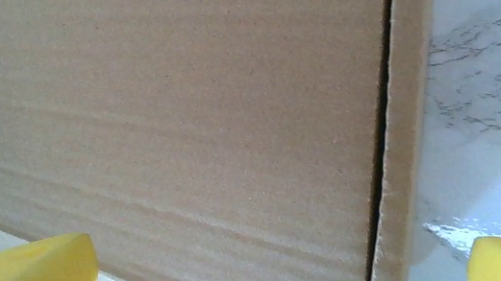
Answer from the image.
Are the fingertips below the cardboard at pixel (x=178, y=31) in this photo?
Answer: Yes.
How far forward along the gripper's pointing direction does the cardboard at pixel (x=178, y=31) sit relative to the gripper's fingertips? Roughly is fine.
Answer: Around 0.11 m forward.
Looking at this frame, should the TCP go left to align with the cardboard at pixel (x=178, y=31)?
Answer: yes
